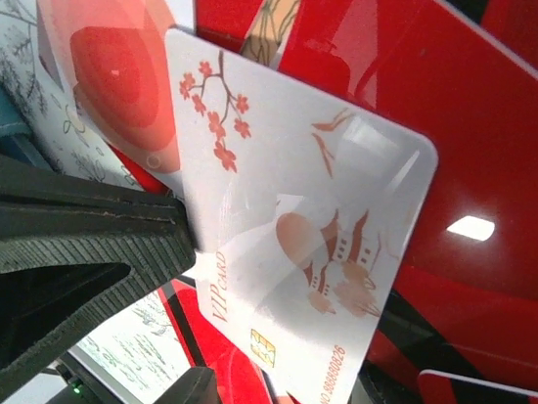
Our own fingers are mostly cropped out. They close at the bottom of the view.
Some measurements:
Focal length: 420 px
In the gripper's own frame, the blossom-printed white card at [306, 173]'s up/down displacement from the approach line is 51mm up.
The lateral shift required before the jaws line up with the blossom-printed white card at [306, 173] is 2mm to the right.
